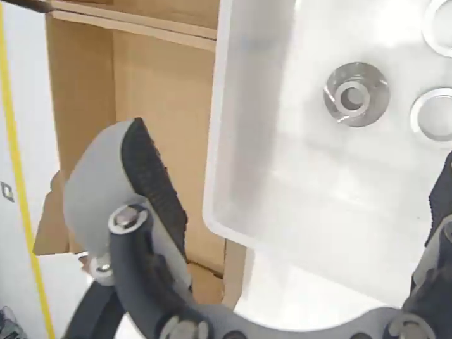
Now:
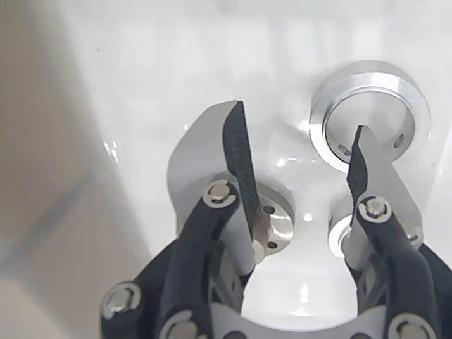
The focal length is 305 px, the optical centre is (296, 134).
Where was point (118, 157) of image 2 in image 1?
[292, 34]
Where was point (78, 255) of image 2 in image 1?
[258, 72]
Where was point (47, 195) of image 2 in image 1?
[266, 24]
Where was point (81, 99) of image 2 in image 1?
out of view
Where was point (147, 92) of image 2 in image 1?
out of view
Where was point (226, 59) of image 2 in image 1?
out of view
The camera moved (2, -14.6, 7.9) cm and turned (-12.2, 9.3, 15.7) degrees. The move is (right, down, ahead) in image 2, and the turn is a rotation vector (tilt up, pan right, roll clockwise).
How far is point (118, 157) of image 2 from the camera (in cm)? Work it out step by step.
Match in image 1: (292, 34)
Lens distortion: small
With the camera's turn undone = (292, 34) rotated by (12.2, -9.3, -15.7) degrees = (199, -35)
Disparity in y = -35 - 157 = -192 px
Pixels from centre = -35 - 134 = -169 px
Depth = (focal length * move down - pixels from centre * move ahead) / disparity = (305 * (-14.6) - (-169) * 7.9) / (-192) = (-4453 - (-1335.1)) / (-192) = -3117.9 / (-192) = 16.2 cm
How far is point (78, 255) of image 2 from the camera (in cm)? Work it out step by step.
Match in image 1: (258, 72)
Lens distortion: too large to triangulate
Estimated depth ≈ 14.7 cm
